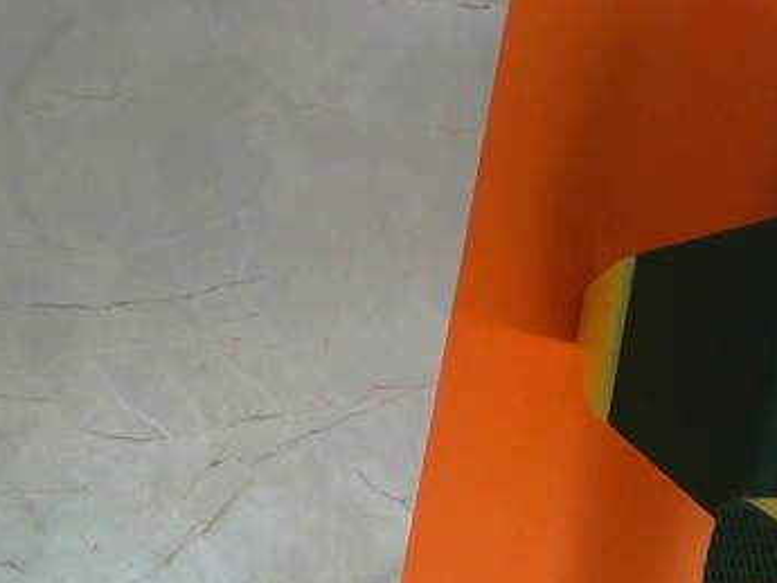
Lateral offset direction of the orange sheet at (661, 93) relative to the TCP: left or right?
right
From the tips of the fingers, how far forward along the approach axis is the orange sheet?
14.8 cm
